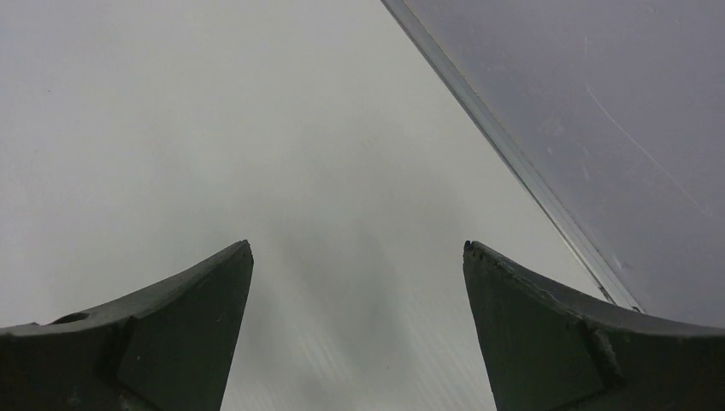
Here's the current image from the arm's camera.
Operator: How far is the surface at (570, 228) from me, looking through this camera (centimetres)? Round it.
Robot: 27
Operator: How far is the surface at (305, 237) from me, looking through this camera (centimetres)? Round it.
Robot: 21
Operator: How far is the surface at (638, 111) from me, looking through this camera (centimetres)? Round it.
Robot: 25
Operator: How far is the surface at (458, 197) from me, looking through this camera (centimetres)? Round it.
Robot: 25
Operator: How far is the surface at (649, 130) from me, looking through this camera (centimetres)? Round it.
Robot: 25
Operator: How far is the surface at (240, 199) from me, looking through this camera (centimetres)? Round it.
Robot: 21
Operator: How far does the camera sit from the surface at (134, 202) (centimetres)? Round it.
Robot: 20
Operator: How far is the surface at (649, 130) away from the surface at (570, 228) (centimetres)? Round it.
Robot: 8
